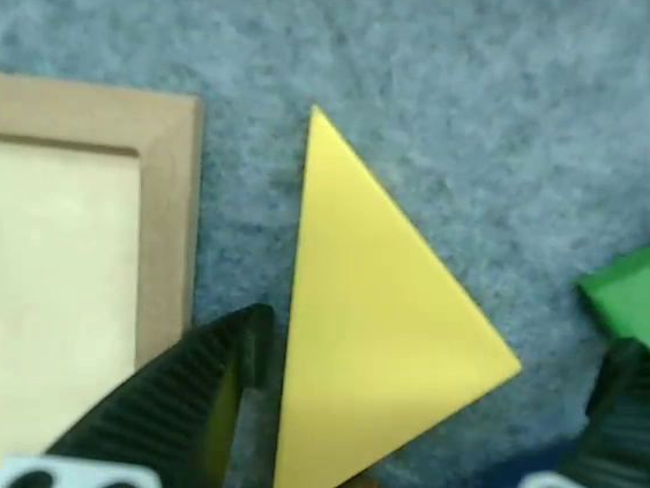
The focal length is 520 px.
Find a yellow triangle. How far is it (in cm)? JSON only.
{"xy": [373, 303], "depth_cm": 10.4}
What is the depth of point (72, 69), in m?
0.100
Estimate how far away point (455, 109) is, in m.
0.100
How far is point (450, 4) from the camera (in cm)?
9.4
